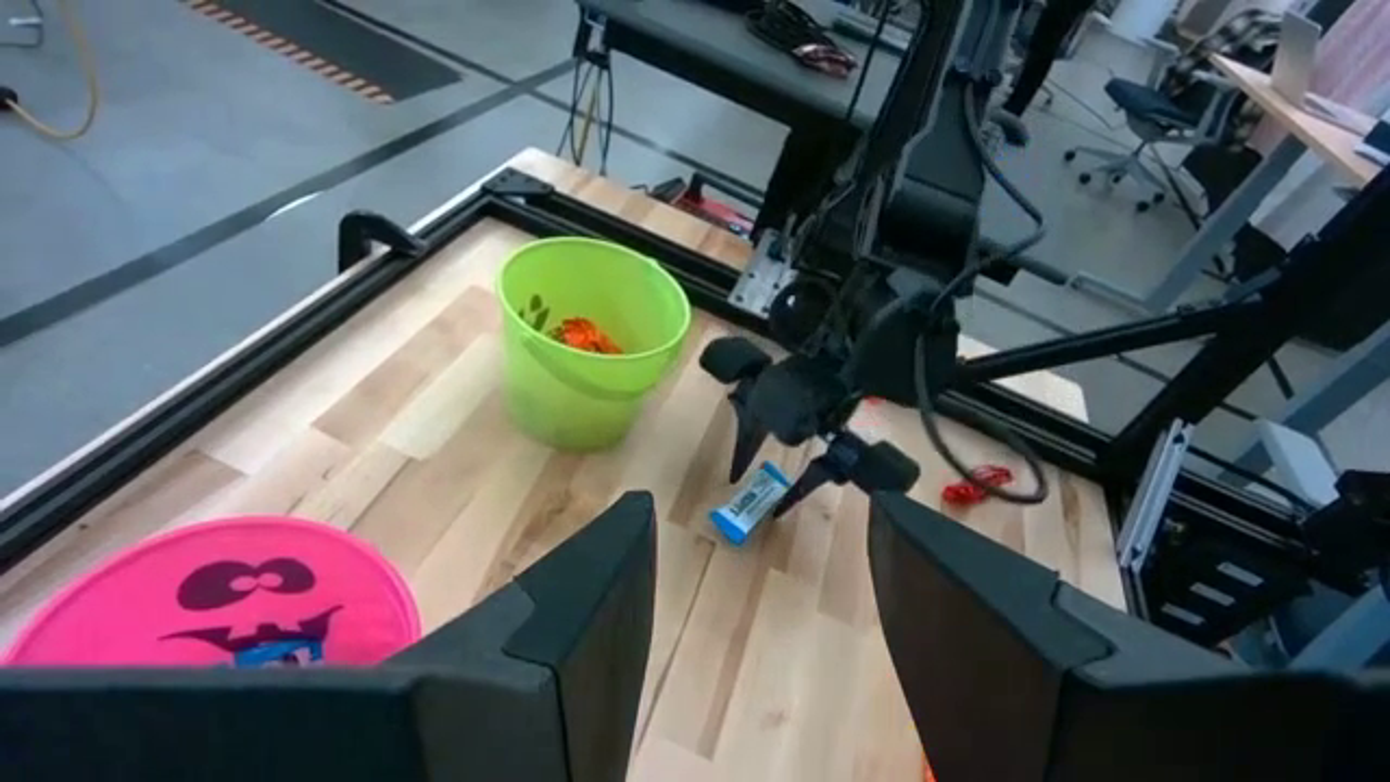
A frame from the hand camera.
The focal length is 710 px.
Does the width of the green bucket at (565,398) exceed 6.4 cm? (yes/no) Yes.
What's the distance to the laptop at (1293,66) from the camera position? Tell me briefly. Close to 256.7 cm.
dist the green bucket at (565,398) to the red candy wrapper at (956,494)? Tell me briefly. The distance is about 37.6 cm.
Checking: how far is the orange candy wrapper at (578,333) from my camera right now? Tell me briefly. That's 57.0 cm.
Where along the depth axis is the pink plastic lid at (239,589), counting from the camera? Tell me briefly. 34.6 cm or so.
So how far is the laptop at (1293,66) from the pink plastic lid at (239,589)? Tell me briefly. Somewhere around 353.2 cm.
